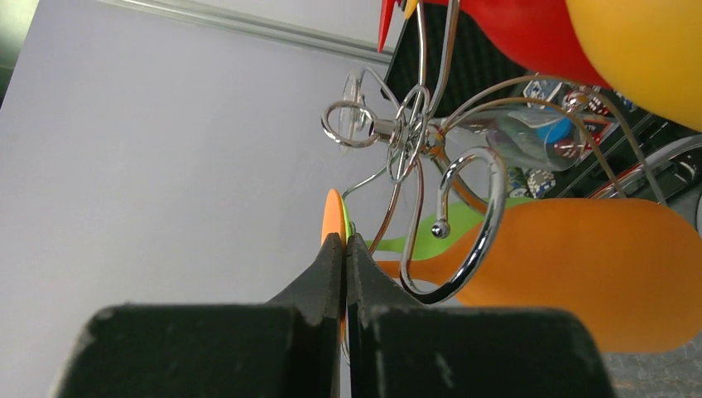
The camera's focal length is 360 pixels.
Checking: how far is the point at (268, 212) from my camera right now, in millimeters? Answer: 699 millimeters
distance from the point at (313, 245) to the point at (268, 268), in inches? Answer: 3.7 inches
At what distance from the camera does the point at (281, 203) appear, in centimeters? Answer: 70.7 centimeters
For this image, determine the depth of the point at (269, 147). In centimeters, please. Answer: 72.2 centimeters
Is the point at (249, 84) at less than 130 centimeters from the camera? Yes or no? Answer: yes
